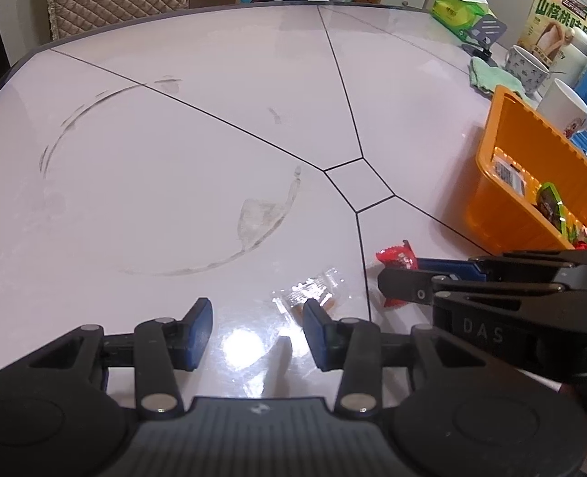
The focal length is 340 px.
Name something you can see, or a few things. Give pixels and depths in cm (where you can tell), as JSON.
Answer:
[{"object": "basket", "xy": [497, 208], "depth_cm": 23.5}, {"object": "snack bag", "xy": [561, 21]}, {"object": "green tissue pack", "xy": [456, 12], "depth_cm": 55.8}, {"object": "red candy", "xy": [397, 256], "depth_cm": 21.0}, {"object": "clear-wrapped candy", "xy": [314, 292]}]

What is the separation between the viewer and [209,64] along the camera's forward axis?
326 mm

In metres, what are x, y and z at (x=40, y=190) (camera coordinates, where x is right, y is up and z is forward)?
(-0.193, 0.035, 0.207)

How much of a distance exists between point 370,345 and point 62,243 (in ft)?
0.676

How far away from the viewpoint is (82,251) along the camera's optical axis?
0.632ft

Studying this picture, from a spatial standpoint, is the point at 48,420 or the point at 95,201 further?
the point at 95,201

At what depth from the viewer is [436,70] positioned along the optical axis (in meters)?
0.441

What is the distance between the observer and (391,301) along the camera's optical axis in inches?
8.42

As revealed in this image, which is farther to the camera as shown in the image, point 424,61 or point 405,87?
point 424,61

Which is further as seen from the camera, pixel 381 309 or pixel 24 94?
pixel 24 94

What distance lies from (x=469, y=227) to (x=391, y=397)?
16.9 cm

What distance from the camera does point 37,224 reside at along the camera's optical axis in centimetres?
19.4

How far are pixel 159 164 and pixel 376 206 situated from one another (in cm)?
17.2

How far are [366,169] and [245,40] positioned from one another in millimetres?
237

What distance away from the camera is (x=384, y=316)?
21.5 cm

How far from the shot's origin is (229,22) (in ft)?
1.299

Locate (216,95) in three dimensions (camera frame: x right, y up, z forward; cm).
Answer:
(-7.1, 13.6, 29.8)

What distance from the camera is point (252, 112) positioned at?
29.4 cm
